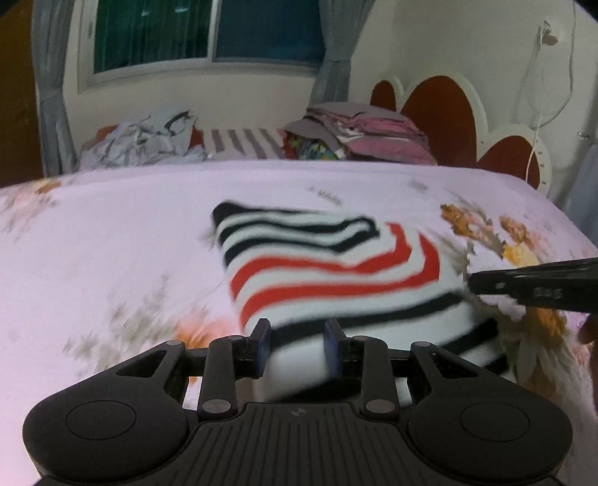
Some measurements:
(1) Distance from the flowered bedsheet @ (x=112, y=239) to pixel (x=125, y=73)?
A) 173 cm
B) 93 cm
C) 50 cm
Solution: A
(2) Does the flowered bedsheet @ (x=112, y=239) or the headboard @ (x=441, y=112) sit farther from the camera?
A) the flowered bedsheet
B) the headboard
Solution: B
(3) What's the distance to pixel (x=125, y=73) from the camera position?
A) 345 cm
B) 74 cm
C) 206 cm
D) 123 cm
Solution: D
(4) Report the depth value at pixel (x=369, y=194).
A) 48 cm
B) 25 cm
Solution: A
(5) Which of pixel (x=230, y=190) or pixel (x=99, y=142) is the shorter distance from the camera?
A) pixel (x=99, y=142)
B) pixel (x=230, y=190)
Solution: B
